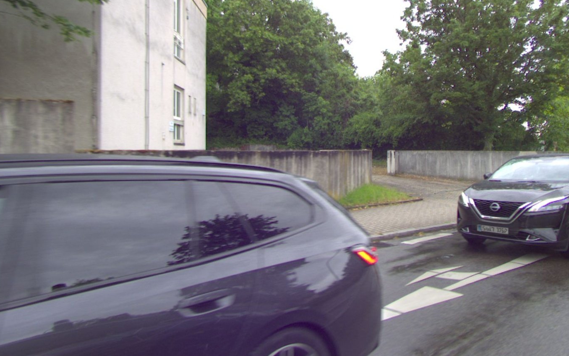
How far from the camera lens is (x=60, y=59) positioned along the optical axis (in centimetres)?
1119

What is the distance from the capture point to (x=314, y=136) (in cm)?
3707

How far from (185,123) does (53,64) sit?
8.44 m

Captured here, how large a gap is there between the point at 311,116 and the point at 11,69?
30.1 meters

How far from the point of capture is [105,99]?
11463 millimetres

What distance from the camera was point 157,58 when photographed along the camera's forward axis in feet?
51.1

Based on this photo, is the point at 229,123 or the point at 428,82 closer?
the point at 428,82

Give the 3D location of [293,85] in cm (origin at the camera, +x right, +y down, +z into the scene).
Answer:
(72, -728, 3359)

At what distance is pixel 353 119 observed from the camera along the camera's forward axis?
31906mm

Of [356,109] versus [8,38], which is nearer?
[8,38]

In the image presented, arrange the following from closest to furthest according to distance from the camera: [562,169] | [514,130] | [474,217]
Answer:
[474,217] < [562,169] < [514,130]

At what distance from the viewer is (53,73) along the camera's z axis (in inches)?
442

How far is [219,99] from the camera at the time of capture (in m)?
39.9

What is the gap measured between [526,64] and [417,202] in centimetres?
1292

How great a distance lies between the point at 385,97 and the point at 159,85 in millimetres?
19167

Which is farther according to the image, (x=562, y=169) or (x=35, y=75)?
(x=35, y=75)

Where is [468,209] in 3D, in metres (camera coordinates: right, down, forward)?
(3.08, 0.50, 6.93)

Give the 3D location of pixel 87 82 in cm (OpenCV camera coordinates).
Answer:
(-530, -249, 1120)

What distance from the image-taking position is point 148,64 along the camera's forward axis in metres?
14.6

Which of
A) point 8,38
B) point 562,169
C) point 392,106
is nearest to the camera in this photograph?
point 562,169

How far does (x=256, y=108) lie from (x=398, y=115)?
13.0 m

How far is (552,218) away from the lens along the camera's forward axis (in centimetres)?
601

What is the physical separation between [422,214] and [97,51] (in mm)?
9388
